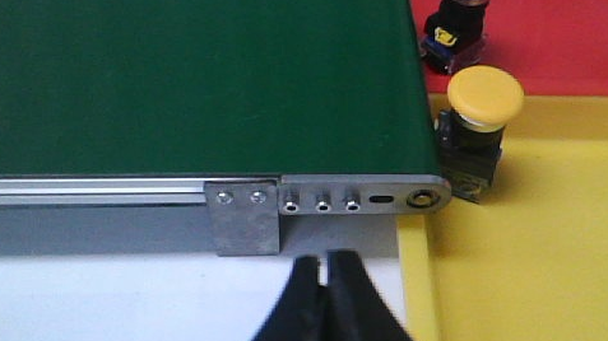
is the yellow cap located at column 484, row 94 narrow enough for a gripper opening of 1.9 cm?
nope

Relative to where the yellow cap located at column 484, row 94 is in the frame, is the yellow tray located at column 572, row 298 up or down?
down

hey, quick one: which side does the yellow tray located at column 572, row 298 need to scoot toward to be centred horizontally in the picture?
left

